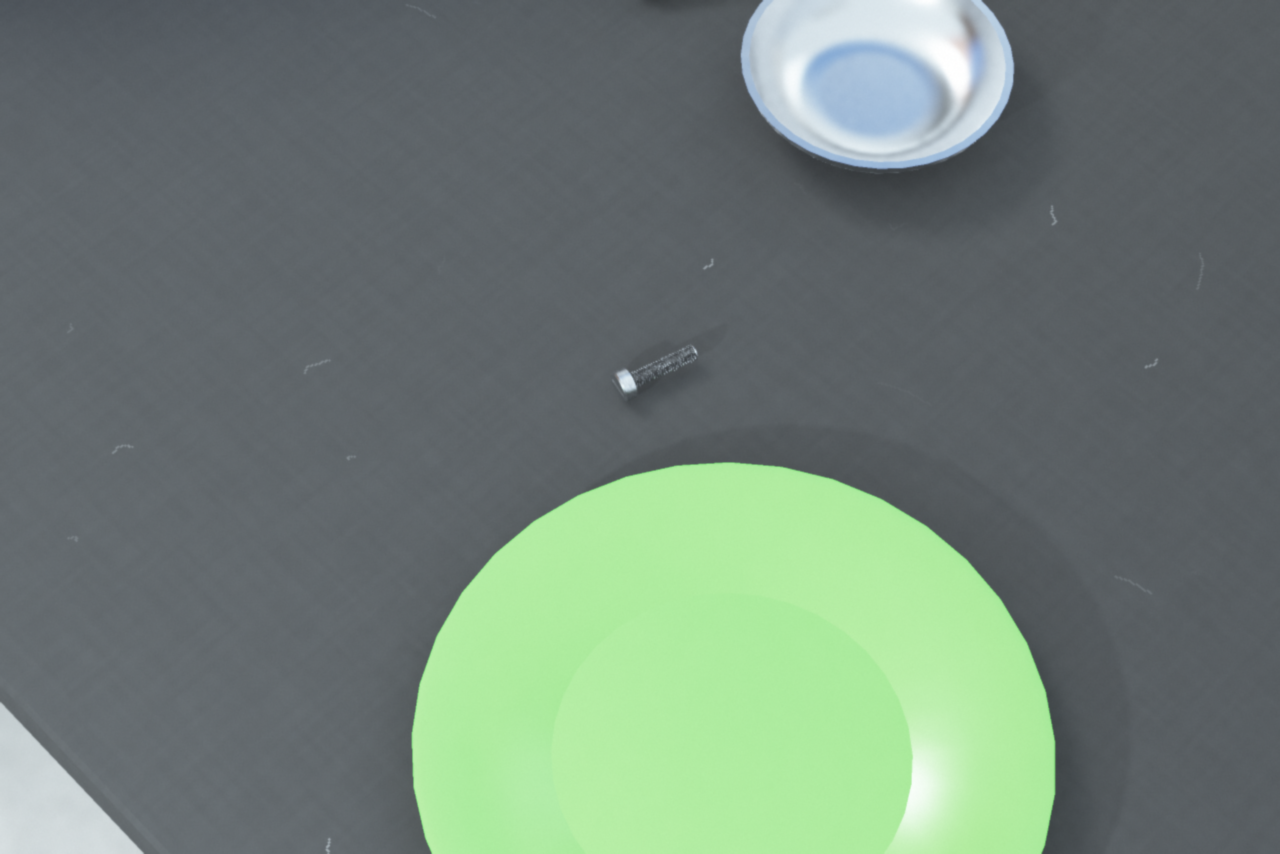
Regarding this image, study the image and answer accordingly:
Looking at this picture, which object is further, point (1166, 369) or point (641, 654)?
point (1166, 369)

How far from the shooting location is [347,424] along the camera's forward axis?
83.8 cm

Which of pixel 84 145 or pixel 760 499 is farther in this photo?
pixel 84 145

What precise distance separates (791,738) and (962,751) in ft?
0.178

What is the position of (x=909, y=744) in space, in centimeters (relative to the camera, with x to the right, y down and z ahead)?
(8.6, 10.1, 77.3)

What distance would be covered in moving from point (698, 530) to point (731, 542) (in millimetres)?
12

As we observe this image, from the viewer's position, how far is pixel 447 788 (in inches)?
29.62

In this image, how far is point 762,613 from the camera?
79.7 centimetres

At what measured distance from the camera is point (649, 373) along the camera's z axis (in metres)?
0.841

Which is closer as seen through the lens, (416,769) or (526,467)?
(416,769)

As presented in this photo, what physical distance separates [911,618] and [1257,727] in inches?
4.58

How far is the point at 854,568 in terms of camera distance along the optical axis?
799mm

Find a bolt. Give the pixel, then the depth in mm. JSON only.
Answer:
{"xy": [649, 372], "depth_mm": 842}

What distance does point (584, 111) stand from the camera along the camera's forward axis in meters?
0.912

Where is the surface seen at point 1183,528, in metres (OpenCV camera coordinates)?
(0.184, 0.034, 0.821)

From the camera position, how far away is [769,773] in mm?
767

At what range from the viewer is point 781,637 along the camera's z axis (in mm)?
792

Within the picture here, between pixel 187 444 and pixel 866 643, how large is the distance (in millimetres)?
242
